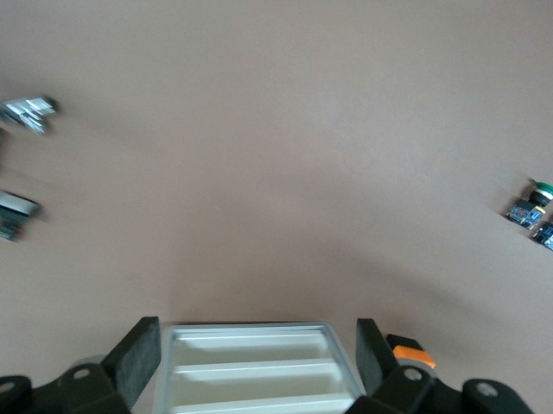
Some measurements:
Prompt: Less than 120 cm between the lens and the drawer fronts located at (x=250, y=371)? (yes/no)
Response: yes

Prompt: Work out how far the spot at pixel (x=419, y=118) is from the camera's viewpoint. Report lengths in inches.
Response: roughly 19.8 in

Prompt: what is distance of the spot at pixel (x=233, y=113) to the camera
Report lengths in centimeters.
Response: roughly 45.4 cm

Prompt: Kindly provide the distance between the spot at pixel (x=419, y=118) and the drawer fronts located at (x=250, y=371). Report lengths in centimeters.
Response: roughly 46.0 cm

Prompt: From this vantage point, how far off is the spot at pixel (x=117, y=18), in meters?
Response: roughly 0.392 m

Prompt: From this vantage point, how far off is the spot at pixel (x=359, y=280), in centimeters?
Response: roughly 59.5 cm

